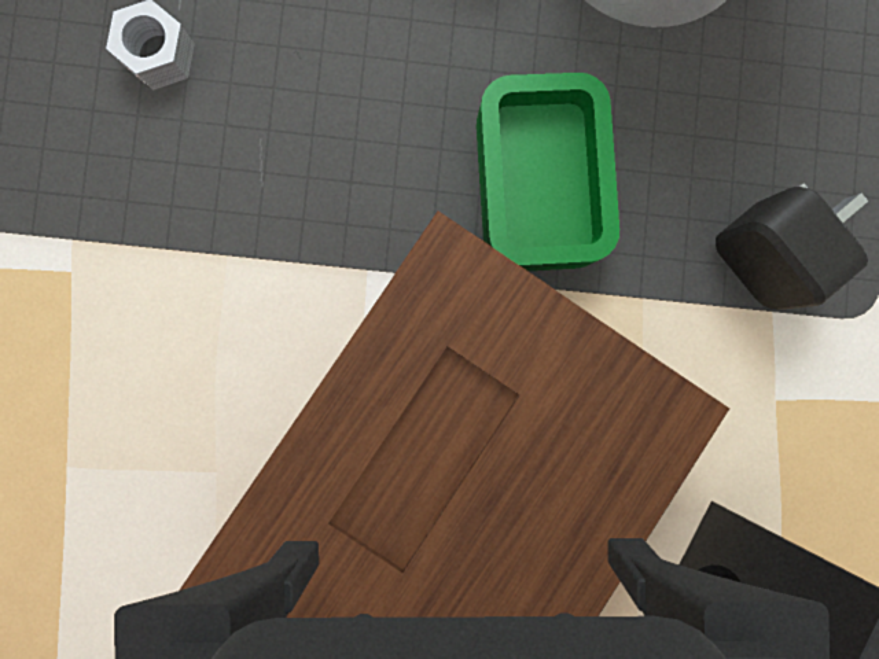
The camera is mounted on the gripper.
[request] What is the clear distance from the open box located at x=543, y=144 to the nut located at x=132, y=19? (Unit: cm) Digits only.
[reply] 12.0
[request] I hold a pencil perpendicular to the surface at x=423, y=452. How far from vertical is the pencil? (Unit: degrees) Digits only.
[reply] 0
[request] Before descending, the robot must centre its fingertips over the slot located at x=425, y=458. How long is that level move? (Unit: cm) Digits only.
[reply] 2.4
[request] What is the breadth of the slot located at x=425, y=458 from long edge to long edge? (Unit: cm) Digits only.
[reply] 2.9
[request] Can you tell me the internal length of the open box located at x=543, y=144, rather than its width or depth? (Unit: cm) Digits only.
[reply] 6.0
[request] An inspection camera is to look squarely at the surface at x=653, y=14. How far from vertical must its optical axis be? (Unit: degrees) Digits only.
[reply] 90
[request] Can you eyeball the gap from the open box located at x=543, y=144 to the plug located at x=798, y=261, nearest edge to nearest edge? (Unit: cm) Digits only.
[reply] 4.5
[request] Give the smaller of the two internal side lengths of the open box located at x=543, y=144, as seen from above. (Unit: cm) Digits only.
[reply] 3.7
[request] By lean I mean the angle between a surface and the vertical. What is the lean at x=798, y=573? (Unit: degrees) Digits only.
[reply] 0
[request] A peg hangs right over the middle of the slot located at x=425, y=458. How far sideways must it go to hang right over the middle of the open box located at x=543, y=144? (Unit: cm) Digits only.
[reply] 11.6
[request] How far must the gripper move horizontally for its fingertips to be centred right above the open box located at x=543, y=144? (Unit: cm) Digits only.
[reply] 13.2
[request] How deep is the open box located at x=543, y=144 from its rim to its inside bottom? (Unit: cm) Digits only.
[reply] 1.2
